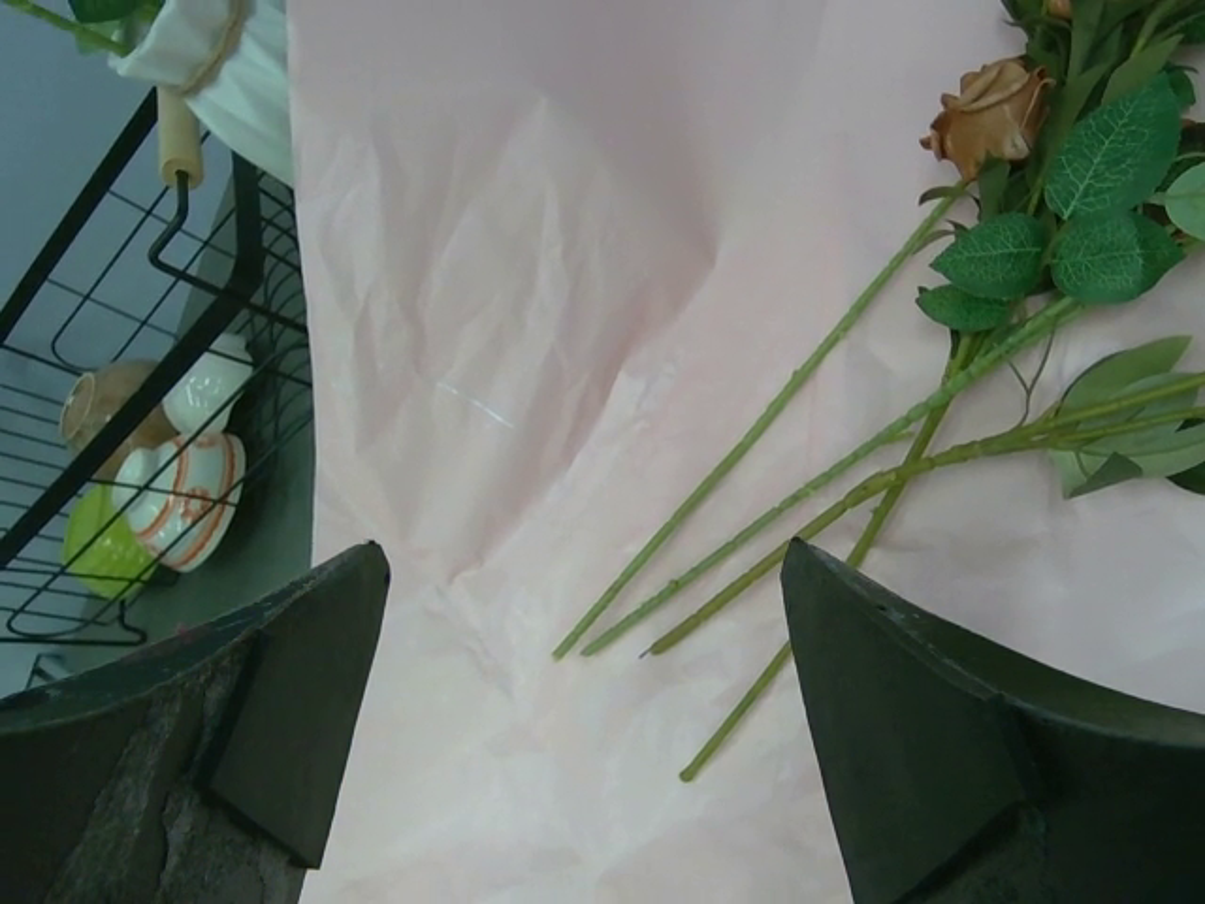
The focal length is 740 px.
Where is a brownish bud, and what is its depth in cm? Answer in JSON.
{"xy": [987, 112], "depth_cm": 27.1}
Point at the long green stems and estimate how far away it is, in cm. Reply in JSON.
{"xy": [806, 490], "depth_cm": 32.7}
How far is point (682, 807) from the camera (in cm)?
32.4
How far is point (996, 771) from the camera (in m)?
0.071
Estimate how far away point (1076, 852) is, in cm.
6.2
